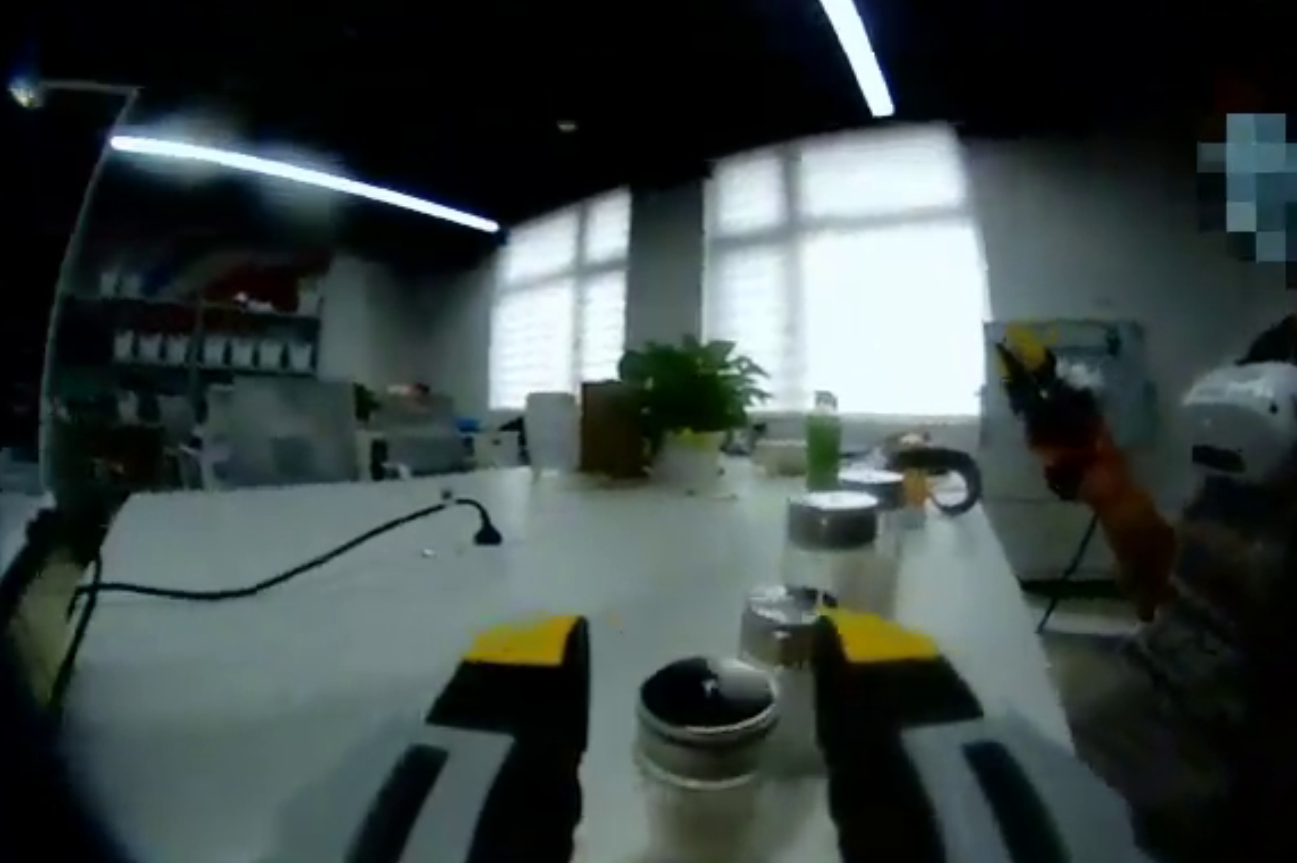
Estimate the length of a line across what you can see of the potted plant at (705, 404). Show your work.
True size ≈ 30.7 cm
Endpoints: (642, 427), (760, 386)
Size in pixels = √((760 - 642)² + (427 - 386)²) = 125 px
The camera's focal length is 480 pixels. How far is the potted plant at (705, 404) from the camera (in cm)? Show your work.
Depth = focal length × true size / size in pixels = 480 × 30.7 / 125 = 117.9 cm
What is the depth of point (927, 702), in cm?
7.3
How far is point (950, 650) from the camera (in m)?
0.281
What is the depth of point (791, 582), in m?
0.263
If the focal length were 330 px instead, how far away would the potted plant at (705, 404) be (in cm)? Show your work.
Depth = focal length × true size / size in pixels = 330 × 30.7 / 125 = 81.0 cm
